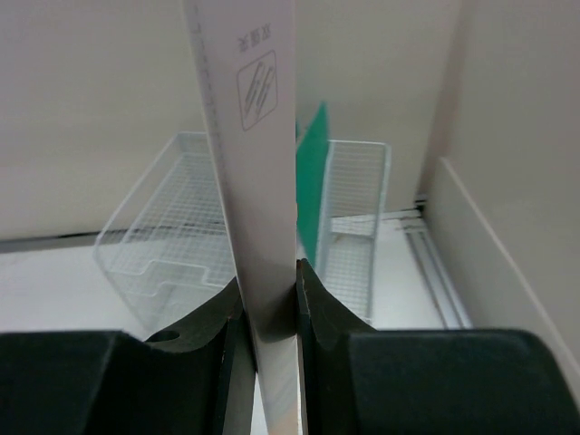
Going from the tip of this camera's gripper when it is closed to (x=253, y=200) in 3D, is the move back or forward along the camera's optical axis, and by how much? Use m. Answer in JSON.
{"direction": "back", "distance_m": 0.062}

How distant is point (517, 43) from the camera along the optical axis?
472 mm

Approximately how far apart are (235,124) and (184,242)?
2.585 feet

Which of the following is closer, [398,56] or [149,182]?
[398,56]

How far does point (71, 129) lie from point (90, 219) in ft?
0.80

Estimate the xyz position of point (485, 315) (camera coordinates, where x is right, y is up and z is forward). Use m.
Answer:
(0.339, -0.167, 0.622)

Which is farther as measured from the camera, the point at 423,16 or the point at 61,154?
the point at 61,154

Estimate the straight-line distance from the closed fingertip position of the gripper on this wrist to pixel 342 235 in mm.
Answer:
663

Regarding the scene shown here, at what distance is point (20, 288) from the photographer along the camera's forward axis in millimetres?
758

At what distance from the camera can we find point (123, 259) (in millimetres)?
798

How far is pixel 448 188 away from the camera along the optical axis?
0.73 metres

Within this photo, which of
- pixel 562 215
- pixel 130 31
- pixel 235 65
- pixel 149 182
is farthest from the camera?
pixel 149 182

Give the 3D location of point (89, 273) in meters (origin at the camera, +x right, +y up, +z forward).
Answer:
(-0.443, -0.116, 0.776)

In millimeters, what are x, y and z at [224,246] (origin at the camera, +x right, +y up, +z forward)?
(-152, -60, 805)

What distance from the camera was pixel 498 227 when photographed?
0.57 m

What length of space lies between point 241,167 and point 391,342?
0.06m

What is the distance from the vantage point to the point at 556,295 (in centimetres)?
45.4

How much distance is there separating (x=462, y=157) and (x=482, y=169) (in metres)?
0.07

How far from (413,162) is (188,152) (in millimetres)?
482

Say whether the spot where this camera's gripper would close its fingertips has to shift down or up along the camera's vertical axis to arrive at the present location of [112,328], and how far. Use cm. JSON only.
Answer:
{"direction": "down", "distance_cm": 18.7}

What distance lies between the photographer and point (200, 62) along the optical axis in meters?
0.06

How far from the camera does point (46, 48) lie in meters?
0.56

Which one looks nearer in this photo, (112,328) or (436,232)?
(112,328)

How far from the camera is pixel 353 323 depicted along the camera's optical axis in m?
0.08

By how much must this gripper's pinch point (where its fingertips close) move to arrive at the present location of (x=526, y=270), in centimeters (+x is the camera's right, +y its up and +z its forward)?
(34.3, -5.3, 36.2)

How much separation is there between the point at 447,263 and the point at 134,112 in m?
0.69

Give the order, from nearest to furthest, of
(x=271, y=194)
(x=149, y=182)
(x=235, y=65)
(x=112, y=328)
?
1. (x=235, y=65)
2. (x=271, y=194)
3. (x=112, y=328)
4. (x=149, y=182)
